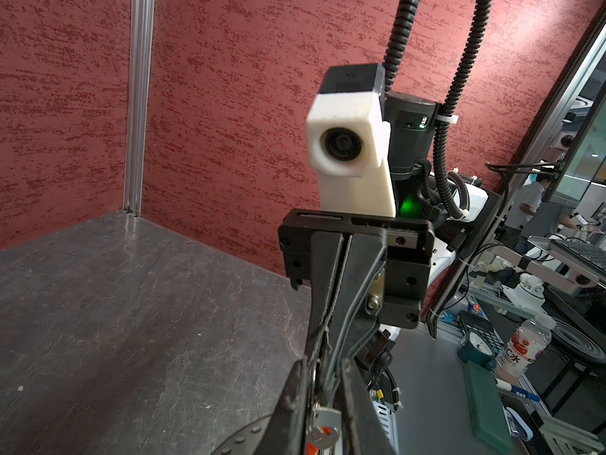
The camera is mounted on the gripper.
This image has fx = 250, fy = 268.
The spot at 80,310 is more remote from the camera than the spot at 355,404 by 44.0 cm.
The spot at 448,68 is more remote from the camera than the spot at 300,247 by 40.5 cm.
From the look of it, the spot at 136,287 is 58.9 cm from the camera.
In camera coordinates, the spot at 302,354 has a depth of 55.9 cm.
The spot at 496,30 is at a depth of 53.6 cm.
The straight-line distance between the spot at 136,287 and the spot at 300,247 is 55.8 cm.
